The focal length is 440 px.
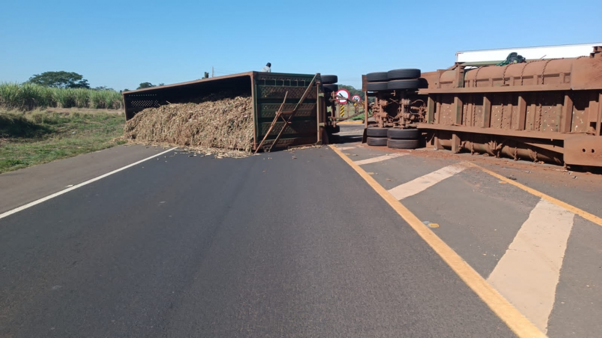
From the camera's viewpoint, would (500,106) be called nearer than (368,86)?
Yes

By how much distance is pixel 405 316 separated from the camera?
10.6 ft

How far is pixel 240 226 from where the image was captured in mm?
5543

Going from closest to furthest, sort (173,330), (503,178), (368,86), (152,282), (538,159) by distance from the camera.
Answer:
(173,330), (152,282), (503,178), (538,159), (368,86)

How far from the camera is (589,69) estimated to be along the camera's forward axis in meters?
7.96

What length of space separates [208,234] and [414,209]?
2853mm

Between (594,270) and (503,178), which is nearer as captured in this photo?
(594,270)

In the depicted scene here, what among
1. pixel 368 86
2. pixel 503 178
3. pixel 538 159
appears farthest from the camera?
pixel 368 86

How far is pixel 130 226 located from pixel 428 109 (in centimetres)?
936

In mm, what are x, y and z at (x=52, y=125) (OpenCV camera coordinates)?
(-12327, -2152, 21969)

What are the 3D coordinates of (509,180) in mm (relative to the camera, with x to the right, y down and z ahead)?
(3689, 209, 7840)

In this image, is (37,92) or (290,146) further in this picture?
(37,92)

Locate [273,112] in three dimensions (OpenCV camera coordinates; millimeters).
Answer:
(-866, -1770, 13773)

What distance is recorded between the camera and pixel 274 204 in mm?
6645

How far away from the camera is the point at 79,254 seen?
4.67 metres

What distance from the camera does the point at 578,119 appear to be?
8.49 m

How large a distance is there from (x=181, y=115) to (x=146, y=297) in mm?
14009

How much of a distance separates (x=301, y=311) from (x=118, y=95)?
38.5 metres

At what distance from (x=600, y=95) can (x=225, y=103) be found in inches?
438

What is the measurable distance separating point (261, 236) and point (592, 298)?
10.5 ft

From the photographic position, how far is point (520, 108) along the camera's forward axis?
9516mm

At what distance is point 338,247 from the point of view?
15.5ft

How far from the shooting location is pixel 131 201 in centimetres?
707
